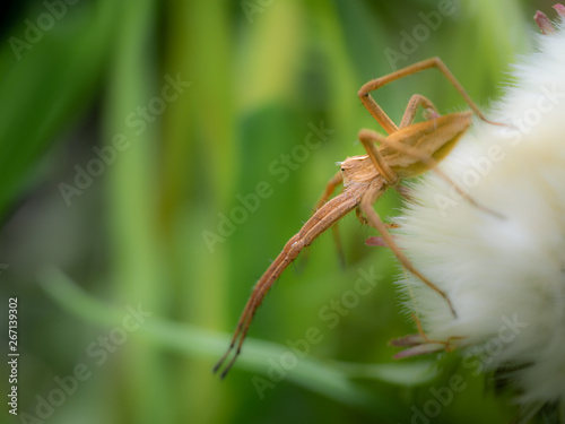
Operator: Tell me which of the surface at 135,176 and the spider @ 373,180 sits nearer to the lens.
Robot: spider @ 373,180
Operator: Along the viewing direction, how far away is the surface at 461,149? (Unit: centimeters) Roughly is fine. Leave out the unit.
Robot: 7
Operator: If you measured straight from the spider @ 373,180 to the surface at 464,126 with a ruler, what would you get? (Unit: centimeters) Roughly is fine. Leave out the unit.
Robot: 1
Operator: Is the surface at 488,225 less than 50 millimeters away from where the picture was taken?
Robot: no
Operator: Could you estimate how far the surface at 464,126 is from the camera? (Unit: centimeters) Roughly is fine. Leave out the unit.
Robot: 7
